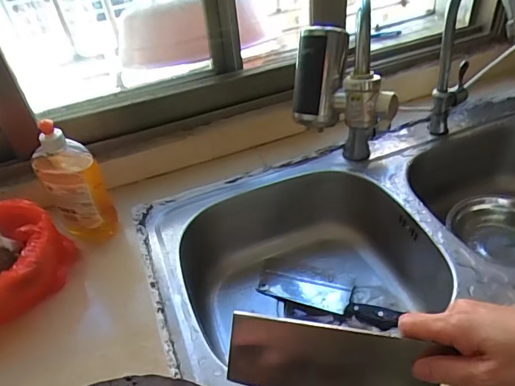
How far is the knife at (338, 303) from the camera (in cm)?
75.6
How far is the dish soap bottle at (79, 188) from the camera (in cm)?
64.9
